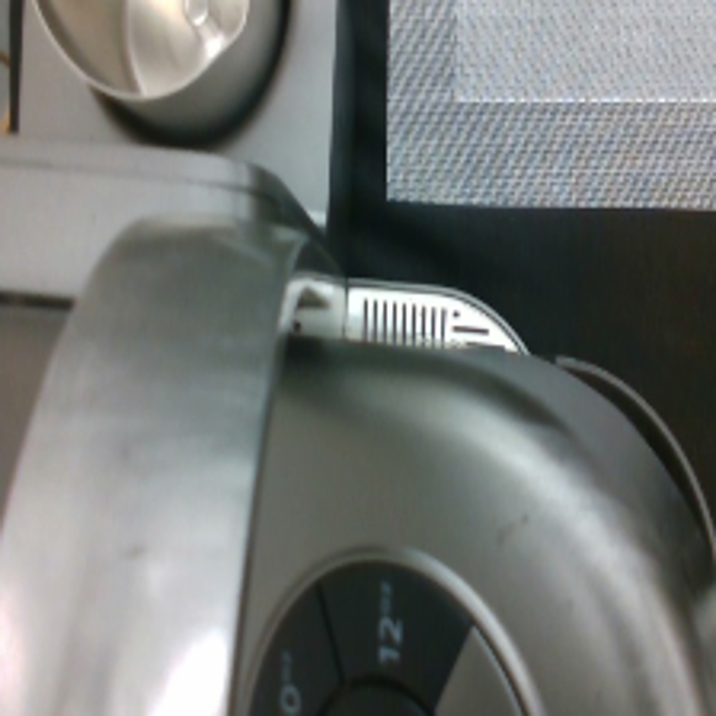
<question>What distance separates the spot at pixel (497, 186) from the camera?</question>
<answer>0.473 metres</answer>
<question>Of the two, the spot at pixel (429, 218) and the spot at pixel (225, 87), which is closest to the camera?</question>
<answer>the spot at pixel (225, 87)</answer>
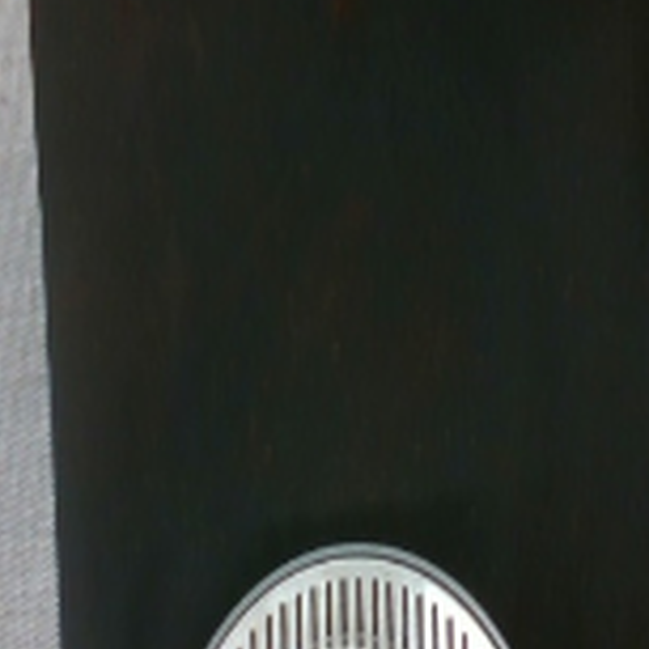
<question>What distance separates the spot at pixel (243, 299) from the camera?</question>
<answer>0.416 metres</answer>
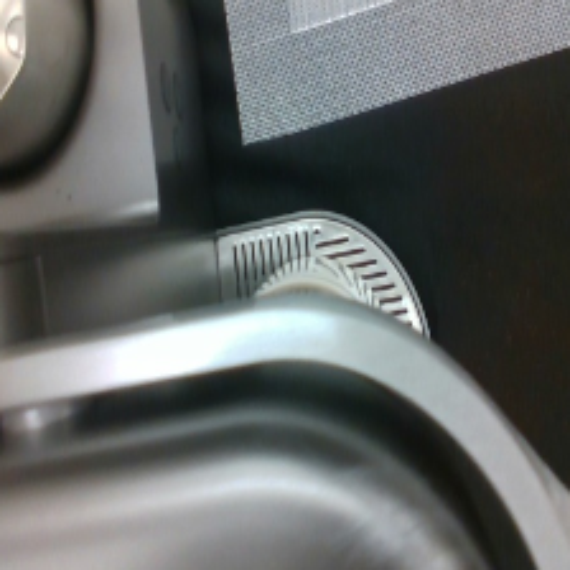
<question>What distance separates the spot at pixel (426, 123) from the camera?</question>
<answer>0.401 metres</answer>
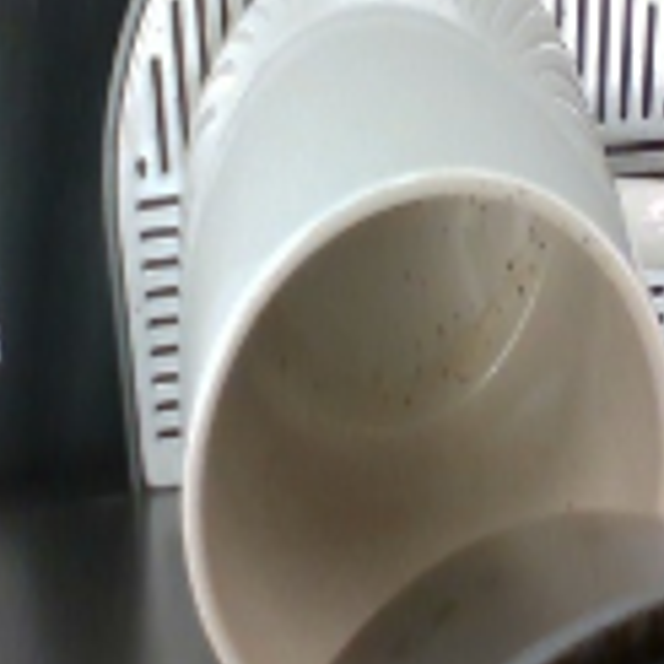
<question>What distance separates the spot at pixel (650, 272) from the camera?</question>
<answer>0.340 metres</answer>
